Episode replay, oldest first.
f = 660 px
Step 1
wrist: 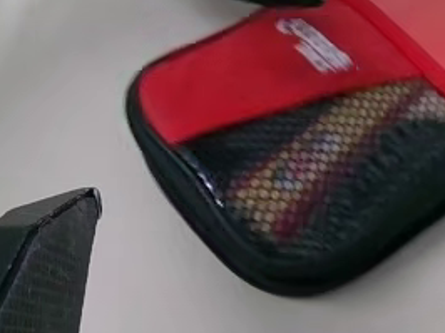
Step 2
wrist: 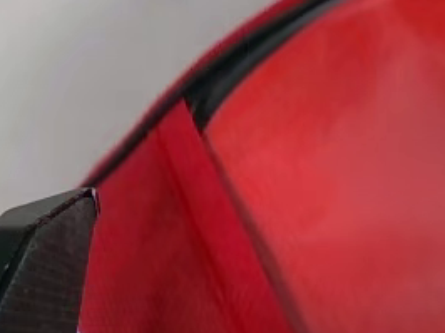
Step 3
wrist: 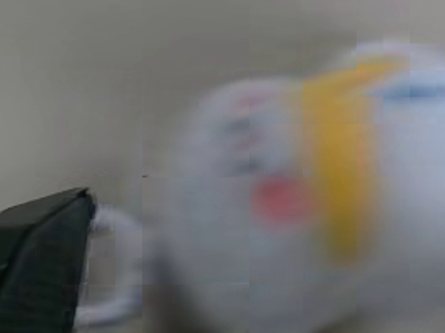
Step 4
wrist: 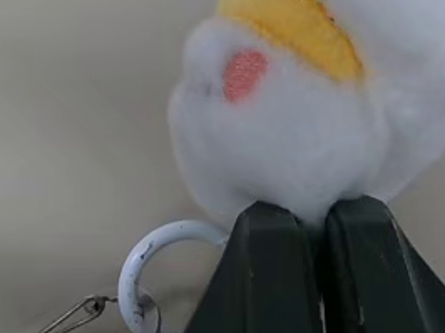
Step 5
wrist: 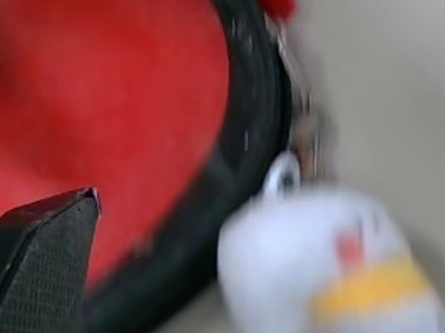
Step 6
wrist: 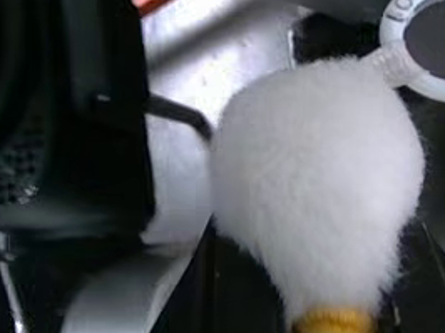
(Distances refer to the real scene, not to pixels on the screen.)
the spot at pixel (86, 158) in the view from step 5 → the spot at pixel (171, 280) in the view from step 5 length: 5cm
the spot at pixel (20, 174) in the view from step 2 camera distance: 18cm
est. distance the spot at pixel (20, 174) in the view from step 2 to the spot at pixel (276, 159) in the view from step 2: 8cm
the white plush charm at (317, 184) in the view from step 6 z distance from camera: 7cm
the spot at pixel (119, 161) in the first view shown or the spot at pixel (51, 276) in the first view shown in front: the spot at pixel (51, 276) in the first view shown
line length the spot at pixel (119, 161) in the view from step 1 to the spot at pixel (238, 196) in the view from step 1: 6cm
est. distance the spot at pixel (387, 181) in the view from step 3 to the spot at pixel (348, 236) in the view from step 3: 1cm
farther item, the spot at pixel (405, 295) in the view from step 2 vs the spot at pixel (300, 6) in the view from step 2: the spot at pixel (300, 6) in the view from step 2
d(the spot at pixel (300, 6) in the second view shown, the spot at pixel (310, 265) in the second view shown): 7cm
